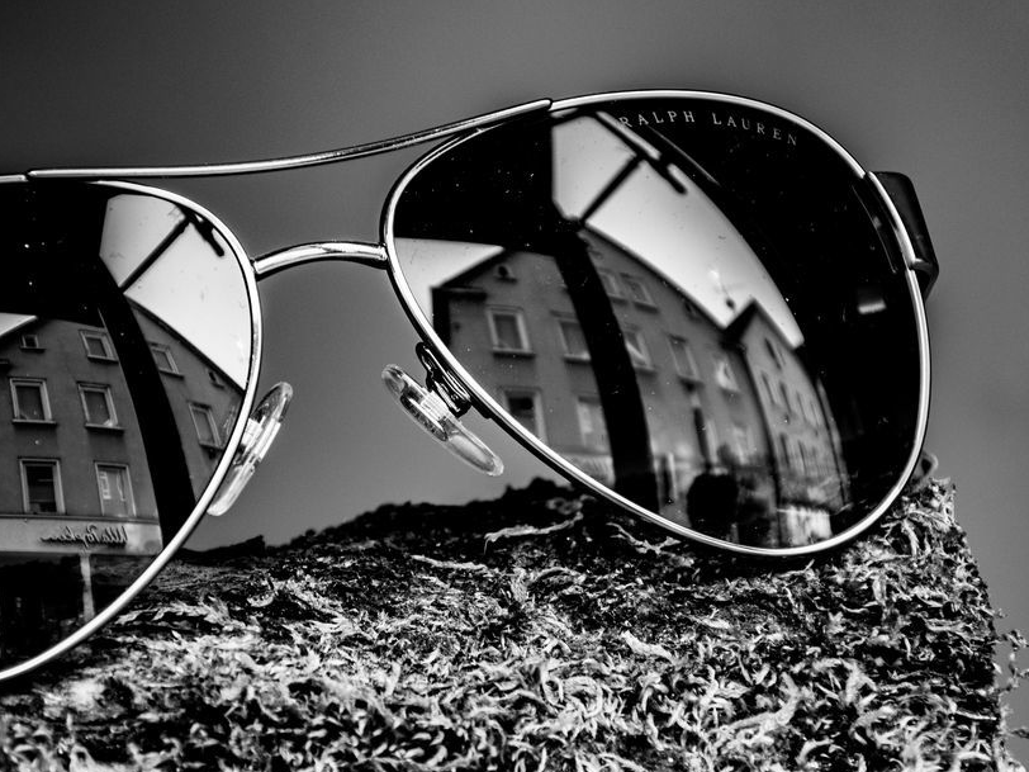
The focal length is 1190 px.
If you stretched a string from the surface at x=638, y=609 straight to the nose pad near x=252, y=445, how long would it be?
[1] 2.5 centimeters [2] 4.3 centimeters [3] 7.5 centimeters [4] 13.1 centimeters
2
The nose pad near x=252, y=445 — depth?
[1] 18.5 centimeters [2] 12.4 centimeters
2
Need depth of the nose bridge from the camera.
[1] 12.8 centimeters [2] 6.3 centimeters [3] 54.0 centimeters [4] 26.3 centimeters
1
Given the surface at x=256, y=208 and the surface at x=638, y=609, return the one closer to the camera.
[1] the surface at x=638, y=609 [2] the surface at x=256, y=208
1
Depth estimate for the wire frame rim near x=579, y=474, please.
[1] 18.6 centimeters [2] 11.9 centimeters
2
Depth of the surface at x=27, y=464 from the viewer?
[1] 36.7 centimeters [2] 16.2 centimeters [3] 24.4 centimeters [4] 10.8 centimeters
4
